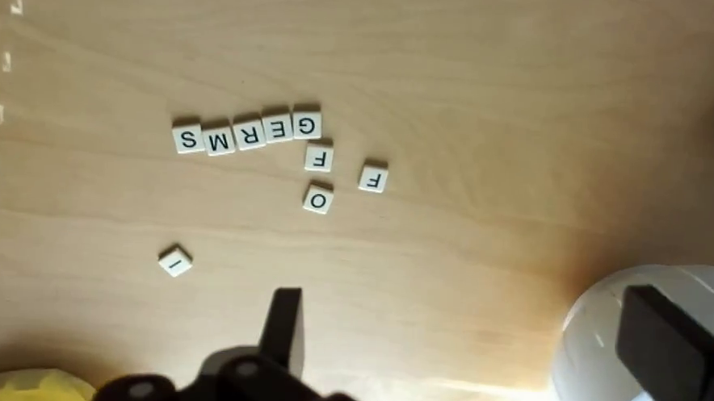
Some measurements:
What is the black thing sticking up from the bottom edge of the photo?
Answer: Part of the gripper
What is the direct line distance between the point at (608,293) and the tabletop at pixel (519,85)? Report lengths in inches.
Answer: 7.7 inches
How far is the point at (561,252) away from the point at (131,64)? Report lengths in inches.
Answer: 14.0 inches
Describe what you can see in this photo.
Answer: A pale wooden surface is seen from above, with small white letter tiles on it. Some of the tiles are lined up in a row, while others lie apart. Black gripper parts show along the bottom, with a shiny white object at the lower right and something yellow in the lower left corner.
distance from camera to the tabletop at pixel (519,85)? Report lengths in inches.
Answer: 16.2 inches
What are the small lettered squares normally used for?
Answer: They are used for spelling out words in a word game.
